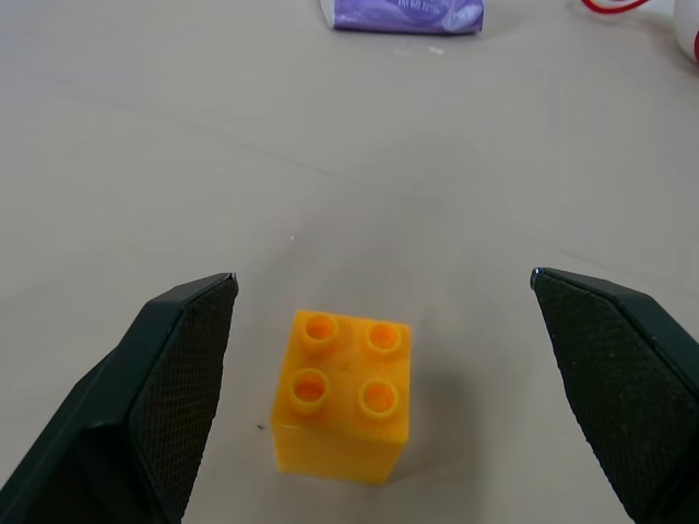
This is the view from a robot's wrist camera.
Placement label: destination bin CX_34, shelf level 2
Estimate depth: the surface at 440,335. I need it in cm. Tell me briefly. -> Looks like 15.7 cm.
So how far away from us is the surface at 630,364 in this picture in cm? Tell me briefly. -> Its depth is about 6.7 cm.
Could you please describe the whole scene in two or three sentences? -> A yellow-orange toy building brick with four round studs sits on a plain, light grey surface between two dark gripper fingers. At the top edge, part of a purple and white item is visible. In the top right corner, there is part of a white object with something red and curved beside it.
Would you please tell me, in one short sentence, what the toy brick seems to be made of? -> It seems to be made of plastic.
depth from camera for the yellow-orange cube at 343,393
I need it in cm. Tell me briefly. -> Somewhere near 10.9 cm.
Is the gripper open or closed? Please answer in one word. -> Open
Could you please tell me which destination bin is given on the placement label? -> Bin CX_34
